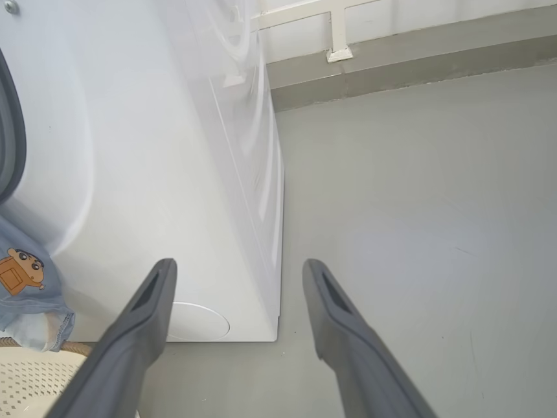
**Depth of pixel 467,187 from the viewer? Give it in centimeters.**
Depth: 58.3 cm.

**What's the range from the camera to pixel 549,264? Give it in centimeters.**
Looks like 45.5 cm.

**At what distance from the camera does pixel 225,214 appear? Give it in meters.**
I'd say 0.253 m.

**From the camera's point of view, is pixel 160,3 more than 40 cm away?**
no

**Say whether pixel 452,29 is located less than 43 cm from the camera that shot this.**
no

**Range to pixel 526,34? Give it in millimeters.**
Somewhere near 797 mm.

